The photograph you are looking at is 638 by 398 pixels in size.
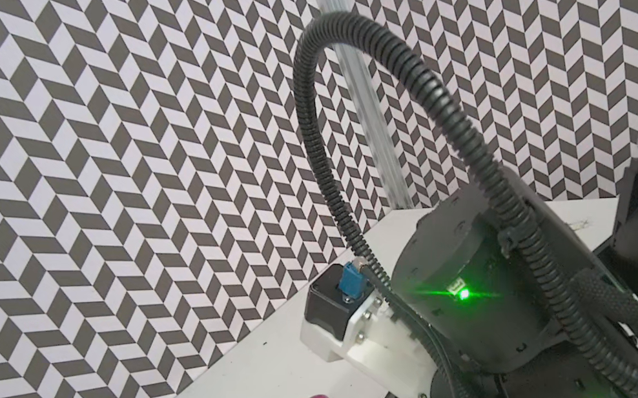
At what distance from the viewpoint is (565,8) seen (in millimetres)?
539

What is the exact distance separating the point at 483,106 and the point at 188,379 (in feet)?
1.842

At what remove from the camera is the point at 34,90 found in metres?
0.525

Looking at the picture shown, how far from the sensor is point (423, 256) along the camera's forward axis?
0.184 meters

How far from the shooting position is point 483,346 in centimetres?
17.0

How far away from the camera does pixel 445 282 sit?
161mm

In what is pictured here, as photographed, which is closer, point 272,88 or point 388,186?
point 272,88

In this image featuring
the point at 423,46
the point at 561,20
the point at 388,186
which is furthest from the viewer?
the point at 388,186

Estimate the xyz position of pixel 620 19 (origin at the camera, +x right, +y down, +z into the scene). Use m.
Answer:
(0.368, -0.206, 0.501)

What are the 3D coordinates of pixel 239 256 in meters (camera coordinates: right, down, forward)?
(-0.106, 0.083, 0.652)

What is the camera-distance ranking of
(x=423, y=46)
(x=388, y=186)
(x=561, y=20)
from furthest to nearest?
(x=388, y=186) → (x=423, y=46) → (x=561, y=20)

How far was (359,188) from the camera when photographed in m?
0.796

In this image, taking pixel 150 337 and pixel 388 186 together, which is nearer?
pixel 150 337

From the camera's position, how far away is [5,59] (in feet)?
1.685

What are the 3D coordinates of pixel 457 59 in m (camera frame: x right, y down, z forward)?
(0.215, -0.195, 0.660)

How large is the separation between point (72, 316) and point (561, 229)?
1.723 feet

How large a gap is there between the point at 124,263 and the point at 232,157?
0.192m

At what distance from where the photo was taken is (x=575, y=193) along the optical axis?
1.995ft

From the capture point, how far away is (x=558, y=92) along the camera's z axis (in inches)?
22.69

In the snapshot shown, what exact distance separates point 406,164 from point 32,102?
0.518 m

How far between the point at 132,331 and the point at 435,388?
43.8cm

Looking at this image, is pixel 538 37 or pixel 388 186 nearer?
pixel 538 37

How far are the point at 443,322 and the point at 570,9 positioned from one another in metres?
0.528
